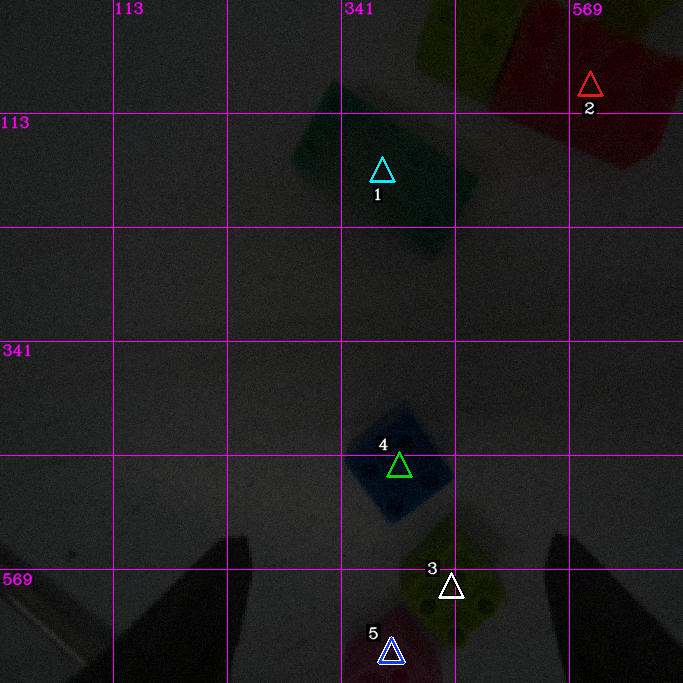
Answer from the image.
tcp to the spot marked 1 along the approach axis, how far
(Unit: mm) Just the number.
90

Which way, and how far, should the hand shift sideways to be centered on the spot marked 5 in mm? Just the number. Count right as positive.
-4

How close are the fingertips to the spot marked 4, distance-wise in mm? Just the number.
55

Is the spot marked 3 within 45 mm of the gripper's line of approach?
No.

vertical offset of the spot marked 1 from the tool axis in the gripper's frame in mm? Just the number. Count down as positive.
-78

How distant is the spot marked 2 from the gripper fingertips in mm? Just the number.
163

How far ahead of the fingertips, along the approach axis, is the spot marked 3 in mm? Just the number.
33

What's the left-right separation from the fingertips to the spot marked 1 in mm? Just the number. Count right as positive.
-7

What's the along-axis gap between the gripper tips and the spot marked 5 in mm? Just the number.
25

